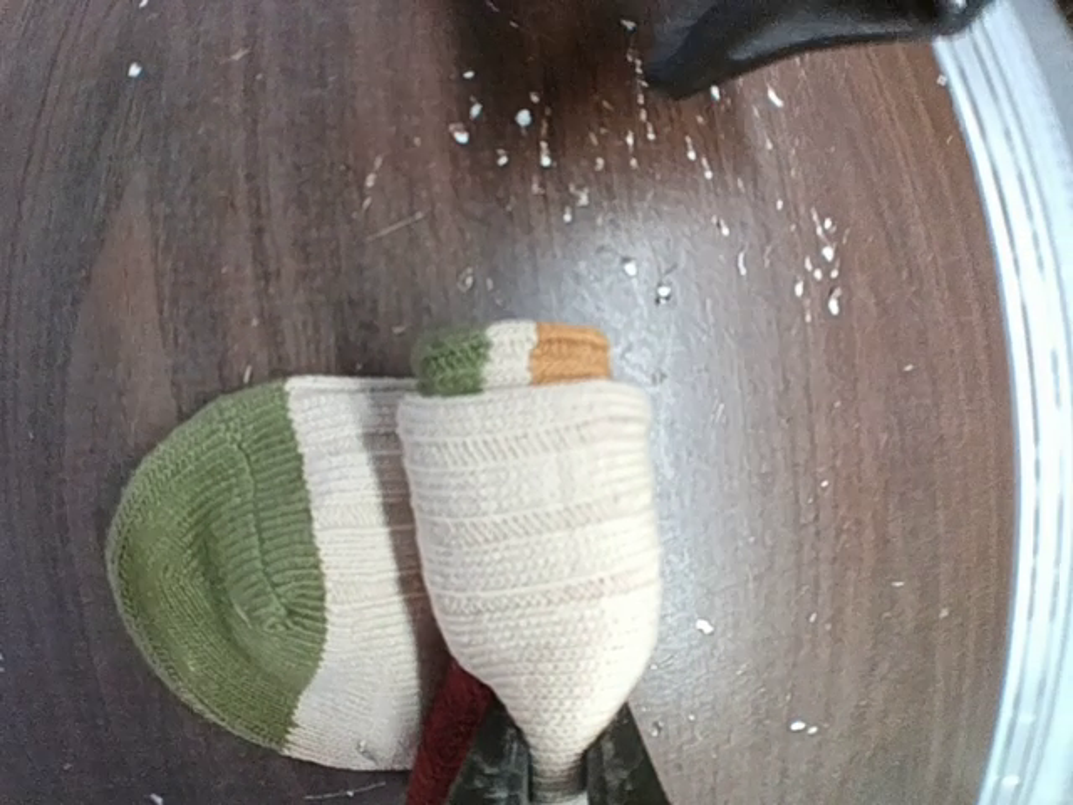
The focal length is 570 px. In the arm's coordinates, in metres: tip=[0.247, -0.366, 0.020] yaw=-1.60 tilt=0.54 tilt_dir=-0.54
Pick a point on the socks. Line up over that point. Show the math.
Socks: pixel (523, 537)
Going straight down, the gripper lands at: (534, 677)
Error right in the picture ≈ -0.010 m
Error up in the picture ≈ 0.037 m
Picture right, in the arm's axes = (cos(yaw), sin(yaw)) = (cos(-1.60), sin(-1.60)) = (-0.029, -1.000)
Picture up, in the arm's axes = (-sin(yaw), cos(yaw)) = (1.000, -0.029)
Move = error right · picture right + error up · picture up = -0.010 · (-0.029, -1.000) + 0.037 · (1.000, -0.029) = (0.037, 0.009) m
Goal = tip + move = (0.247, -0.366) + (0.037, 0.009) = (0.284, -0.357) m
Length of the move = √(0.037² + 0.009²) = 0.038 m
Lined up to begin with (within 0.02 m)? 0.038 ≥ 0.02, so no
